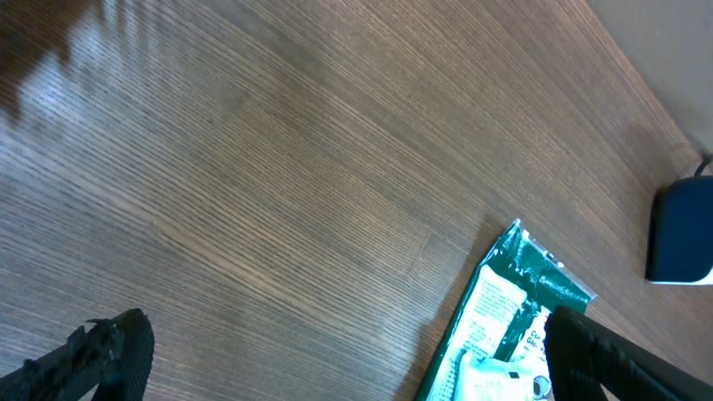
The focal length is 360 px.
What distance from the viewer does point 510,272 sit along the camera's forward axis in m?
0.306

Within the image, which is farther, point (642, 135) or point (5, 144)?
point (642, 135)

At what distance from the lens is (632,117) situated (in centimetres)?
37.9

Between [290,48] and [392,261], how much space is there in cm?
16.2

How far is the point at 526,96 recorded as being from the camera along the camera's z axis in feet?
1.038

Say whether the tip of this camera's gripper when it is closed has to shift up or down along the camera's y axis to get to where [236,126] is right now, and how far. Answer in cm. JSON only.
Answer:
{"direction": "up", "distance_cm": 7.9}

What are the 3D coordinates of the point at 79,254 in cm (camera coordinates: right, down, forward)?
(-14.8, 2.8, 18.9)

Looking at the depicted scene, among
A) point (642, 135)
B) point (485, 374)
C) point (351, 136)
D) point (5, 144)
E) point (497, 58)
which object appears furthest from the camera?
point (642, 135)

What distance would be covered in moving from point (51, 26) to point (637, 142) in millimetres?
499

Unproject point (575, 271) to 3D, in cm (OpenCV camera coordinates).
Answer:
(21.0, 6.8, 34.7)

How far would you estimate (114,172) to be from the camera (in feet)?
0.640

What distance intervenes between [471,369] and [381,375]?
0.072 m

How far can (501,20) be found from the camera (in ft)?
0.996

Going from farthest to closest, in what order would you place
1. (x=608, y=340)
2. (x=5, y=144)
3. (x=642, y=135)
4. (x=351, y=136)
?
(x=642, y=135)
(x=351, y=136)
(x=5, y=144)
(x=608, y=340)

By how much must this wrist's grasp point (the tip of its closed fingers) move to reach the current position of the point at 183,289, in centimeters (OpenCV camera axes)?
(-10.1, 1.8, 11.5)

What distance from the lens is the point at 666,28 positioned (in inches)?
14.08

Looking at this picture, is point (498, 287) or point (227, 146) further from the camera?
point (498, 287)

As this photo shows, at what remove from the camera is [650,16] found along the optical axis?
354 millimetres

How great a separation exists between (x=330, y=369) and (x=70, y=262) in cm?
16.7

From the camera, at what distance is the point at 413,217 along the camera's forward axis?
10.72 inches

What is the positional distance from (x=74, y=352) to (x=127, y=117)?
0.164 metres

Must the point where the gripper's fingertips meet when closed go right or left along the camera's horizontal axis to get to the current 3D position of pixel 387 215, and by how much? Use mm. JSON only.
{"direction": "right", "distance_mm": 22}

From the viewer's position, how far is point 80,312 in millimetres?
190

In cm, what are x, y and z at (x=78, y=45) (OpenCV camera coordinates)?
(-14.7, -8.2, 18.8)

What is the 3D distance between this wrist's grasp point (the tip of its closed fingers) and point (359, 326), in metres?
0.170

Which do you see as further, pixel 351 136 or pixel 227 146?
pixel 351 136

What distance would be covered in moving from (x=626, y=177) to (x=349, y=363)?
0.343 metres
